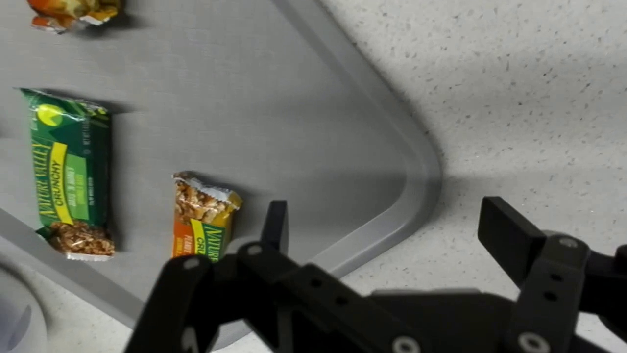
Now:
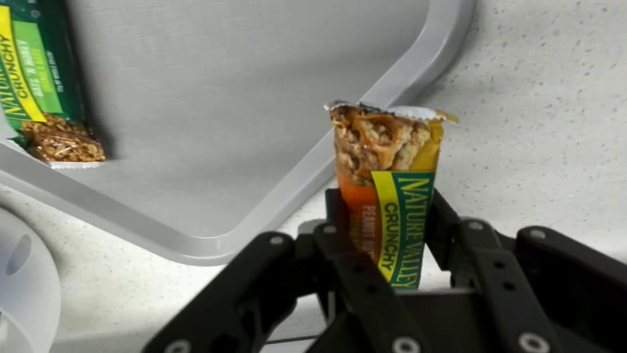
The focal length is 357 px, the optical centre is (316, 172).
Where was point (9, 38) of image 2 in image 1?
[60, 164]
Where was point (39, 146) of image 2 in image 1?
[59, 237]
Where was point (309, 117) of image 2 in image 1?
[296, 244]
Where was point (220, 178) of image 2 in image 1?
hidden
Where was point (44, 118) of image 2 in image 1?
[71, 222]
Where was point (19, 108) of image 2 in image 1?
[53, 211]
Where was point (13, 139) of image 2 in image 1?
[39, 231]
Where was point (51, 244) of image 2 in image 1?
[46, 308]
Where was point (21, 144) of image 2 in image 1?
[44, 235]
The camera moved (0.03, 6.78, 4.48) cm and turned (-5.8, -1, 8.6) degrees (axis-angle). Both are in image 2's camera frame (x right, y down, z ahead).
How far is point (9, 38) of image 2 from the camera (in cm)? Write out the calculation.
Match in image 1: (60, 164)
Lens distortion: small
With the camera's turn undone = (60, 164) rotated by (5.8, 1, -8.6) degrees = (68, 166)
Parallax in y = 166 - 38 = 128 px
Pixels from centre = 166 - 172 = -6 px
Depth = (focal length * move down - pixels from centre * move ahead) / parallax = (357 * 6.78 - (-6) * 4.48) / 128 = (2420.46 - (-26.88)) / 128 = 2447.34 / 128 = 19.1 cm
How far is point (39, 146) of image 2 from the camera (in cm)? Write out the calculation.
Match in image 1: (59, 237)
Lens distortion: small
With the camera's turn undone = (59, 237) rotated by (5.8, 1, -8.6) degrees = (82, 236)
Parallax in y = 236 - 146 = 90 px
Pixels from centre = 236 - 172 = 64 px
Depth = (focal length * move down - pixels from centre * move ahead) / parallax = (357 * 6.78 - 64 * 4.48) / 90 = (2420.46 - 286.72) / 90 = 2133.74 / 90 = 23.7 cm
